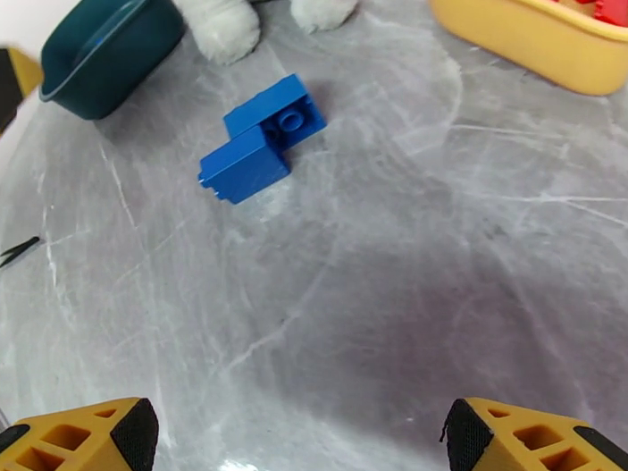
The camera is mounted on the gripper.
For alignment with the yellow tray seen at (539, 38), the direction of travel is right.
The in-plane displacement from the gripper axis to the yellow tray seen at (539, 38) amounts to 117 mm right and 109 mm up.
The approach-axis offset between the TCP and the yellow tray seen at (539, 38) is 107 mm.
